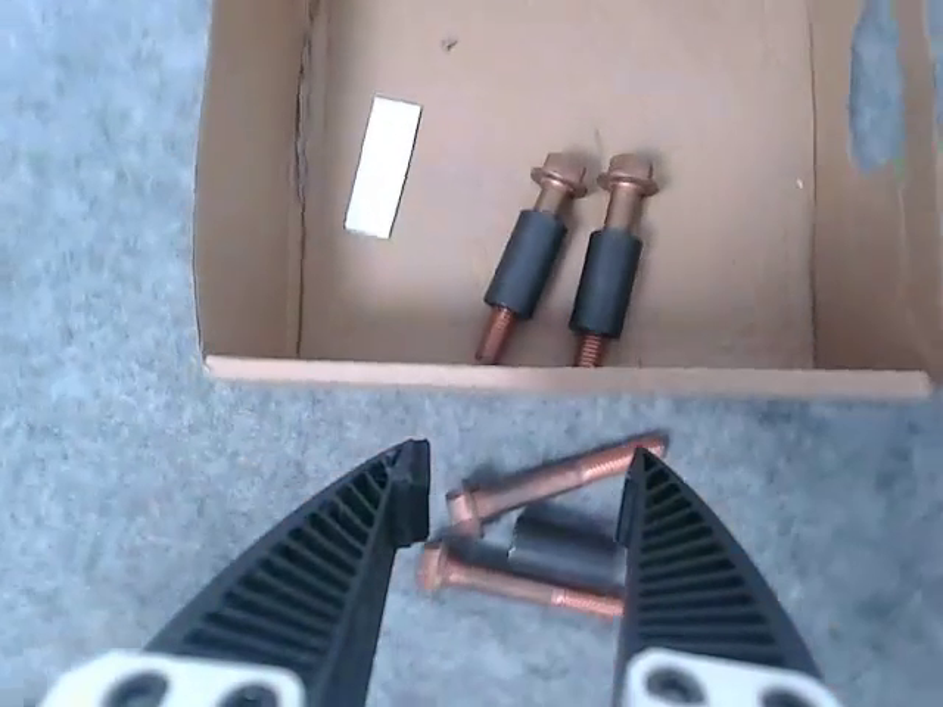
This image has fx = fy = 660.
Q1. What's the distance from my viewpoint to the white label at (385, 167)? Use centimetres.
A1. 24.1

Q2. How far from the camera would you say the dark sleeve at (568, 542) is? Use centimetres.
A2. 21.3

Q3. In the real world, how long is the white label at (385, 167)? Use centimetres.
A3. 5.1

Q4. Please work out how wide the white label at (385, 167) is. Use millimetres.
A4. 19

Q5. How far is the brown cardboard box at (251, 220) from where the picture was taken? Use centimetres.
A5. 20.9

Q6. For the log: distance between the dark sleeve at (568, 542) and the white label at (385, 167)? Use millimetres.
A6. 145

